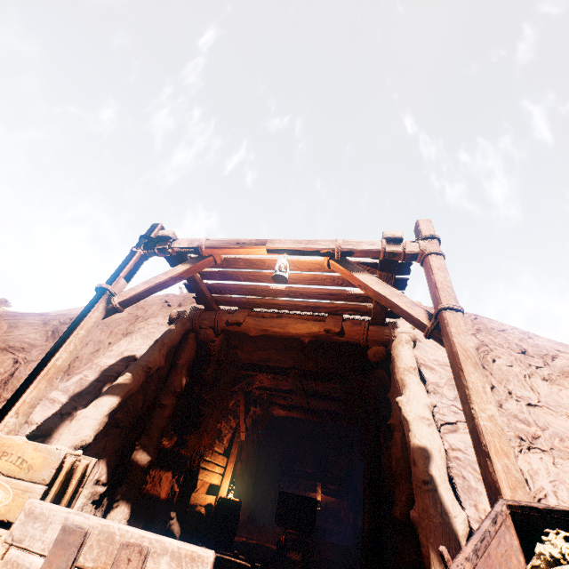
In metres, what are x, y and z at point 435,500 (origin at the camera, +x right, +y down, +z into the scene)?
(1.59, 2.28, 3.01)

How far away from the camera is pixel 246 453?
38.6 feet

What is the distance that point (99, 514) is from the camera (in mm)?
4492

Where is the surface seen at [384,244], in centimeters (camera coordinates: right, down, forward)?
(142, -56, 403)

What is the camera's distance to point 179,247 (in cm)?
486

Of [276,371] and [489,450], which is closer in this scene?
[489,450]

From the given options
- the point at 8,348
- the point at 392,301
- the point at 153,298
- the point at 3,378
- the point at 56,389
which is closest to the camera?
the point at 392,301

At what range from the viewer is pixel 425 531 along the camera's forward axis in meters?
2.86

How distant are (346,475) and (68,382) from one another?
647 inches

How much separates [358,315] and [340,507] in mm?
18953

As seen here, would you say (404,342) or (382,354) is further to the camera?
(382,354)

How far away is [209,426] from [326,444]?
1019cm

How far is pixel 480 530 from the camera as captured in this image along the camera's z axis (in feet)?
5.68

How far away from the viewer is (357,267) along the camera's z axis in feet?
13.7

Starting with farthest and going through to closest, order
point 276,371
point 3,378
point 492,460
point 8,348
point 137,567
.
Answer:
point 276,371 > point 8,348 > point 3,378 > point 492,460 > point 137,567

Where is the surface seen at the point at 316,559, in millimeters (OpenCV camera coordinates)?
(973, 8486, 8773)

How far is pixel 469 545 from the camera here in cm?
162

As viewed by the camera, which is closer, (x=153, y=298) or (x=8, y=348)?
(x=8, y=348)

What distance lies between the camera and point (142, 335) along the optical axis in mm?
6367

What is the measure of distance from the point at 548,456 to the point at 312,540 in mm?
10028

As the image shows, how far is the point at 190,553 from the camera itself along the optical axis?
1.40 metres

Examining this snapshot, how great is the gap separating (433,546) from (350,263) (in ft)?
10.6

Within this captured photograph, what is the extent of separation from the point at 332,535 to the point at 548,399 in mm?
23017
